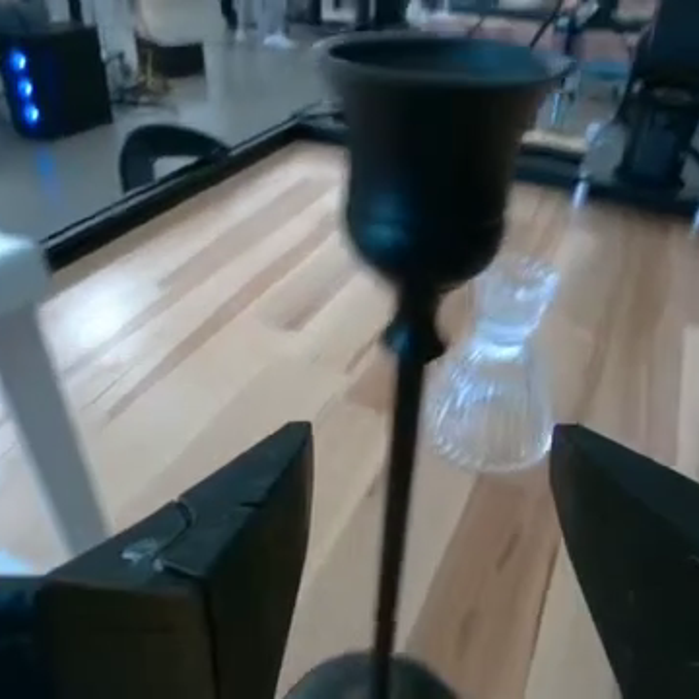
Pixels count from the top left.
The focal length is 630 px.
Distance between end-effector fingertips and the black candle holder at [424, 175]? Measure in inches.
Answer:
2.1
